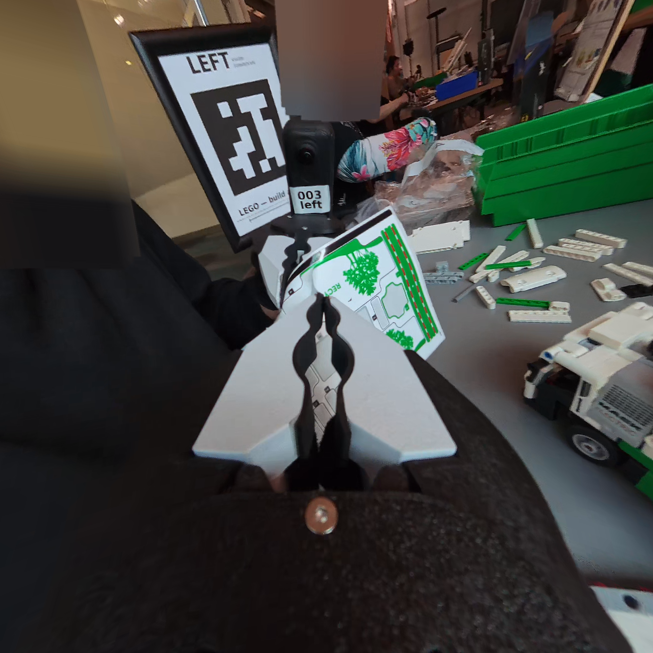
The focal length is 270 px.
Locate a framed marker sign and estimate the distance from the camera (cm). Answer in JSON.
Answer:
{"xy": [229, 134], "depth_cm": 47.0}

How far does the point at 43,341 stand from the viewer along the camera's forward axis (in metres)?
0.190

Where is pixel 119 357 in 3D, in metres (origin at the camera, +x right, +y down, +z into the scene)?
(-0.177, 0.027, 0.235)

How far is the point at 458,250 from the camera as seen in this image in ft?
1.413

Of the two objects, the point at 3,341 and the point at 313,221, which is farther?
the point at 313,221

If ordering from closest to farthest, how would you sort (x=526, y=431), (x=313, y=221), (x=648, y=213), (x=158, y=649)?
1. (x=158, y=649)
2. (x=526, y=431)
3. (x=313, y=221)
4. (x=648, y=213)

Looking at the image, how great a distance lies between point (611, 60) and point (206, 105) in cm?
506.1

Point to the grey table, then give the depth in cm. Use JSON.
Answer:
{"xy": [477, 388], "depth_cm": 24.3}

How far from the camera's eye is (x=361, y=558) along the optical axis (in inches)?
1.74

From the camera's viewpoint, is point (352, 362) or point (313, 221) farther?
point (313, 221)

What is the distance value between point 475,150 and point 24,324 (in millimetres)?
638

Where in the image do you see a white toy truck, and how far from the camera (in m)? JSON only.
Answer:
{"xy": [583, 381], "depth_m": 0.155}

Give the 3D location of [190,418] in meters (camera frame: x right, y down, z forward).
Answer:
(-0.036, 0.024, 0.072)

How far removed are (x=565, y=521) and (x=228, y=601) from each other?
8.31 inches

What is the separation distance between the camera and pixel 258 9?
140.68 inches

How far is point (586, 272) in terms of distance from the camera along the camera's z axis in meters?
0.308

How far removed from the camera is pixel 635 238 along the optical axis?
0.326m

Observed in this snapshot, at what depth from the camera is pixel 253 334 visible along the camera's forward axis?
1.379ft

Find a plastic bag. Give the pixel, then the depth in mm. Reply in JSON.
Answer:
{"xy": [424, 190], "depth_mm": 502}

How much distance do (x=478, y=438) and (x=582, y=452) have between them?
182 mm

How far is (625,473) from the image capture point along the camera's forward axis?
0.520 ft
